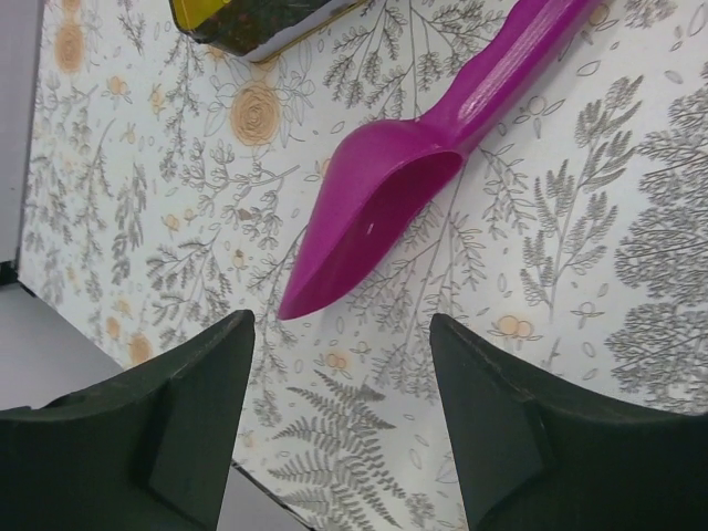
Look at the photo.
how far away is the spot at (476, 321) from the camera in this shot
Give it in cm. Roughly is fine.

About 23 cm.

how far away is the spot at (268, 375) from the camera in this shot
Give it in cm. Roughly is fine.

About 30 cm.

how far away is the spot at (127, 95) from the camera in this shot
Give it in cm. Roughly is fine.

About 32 cm.

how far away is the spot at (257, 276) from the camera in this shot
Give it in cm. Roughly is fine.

About 29 cm.

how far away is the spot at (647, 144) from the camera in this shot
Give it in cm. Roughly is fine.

About 18 cm.

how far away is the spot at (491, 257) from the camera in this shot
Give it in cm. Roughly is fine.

About 22 cm.

